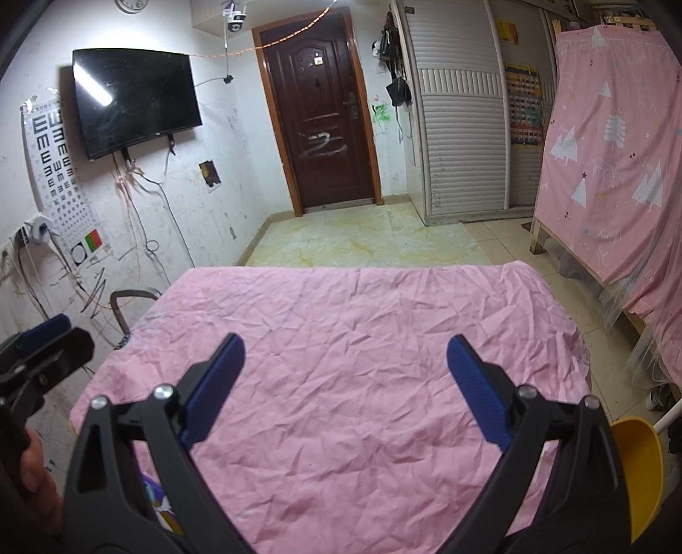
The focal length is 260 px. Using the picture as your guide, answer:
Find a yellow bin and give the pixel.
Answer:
(637, 473)

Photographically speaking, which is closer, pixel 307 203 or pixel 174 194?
pixel 174 194

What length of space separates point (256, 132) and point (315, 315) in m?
2.485

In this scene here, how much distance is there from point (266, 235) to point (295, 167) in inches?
28.67

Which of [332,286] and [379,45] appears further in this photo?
[379,45]

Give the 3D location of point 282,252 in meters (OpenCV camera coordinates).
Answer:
(-0.518, -0.136, 2.104)

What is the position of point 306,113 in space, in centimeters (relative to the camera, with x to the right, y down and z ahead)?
(-37.3, -146.5, 215.1)

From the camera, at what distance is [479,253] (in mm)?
1610

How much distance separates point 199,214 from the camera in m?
1.480

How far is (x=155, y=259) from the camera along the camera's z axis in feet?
3.464

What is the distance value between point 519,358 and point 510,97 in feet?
7.150

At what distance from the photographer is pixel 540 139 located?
1.555m

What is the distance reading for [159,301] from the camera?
1.214 feet

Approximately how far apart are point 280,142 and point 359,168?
0.807 m

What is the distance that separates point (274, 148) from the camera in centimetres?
230.2

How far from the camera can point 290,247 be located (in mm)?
2145

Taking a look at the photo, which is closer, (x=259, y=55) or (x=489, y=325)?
(x=489, y=325)

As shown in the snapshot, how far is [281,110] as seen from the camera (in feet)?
6.963
